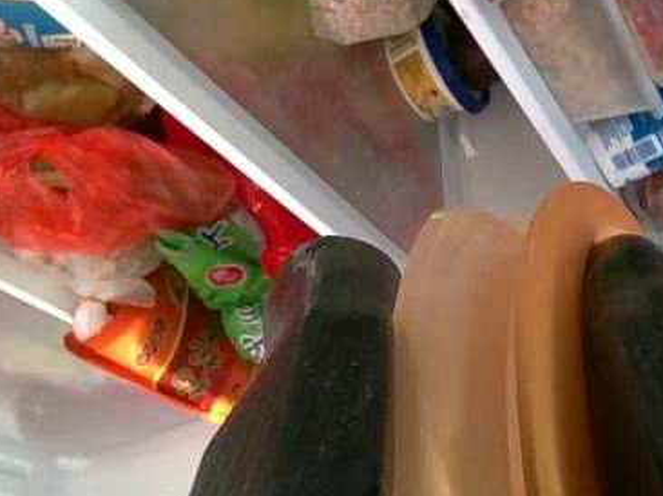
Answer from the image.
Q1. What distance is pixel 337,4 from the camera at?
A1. about 54.4 centimetres

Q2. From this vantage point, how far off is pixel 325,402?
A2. about 6.4 centimetres

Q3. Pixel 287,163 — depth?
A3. about 42.0 centimetres

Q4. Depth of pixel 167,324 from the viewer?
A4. about 56.1 centimetres

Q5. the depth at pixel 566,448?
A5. about 6.5 centimetres

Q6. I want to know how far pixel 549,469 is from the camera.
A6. about 6.4 centimetres

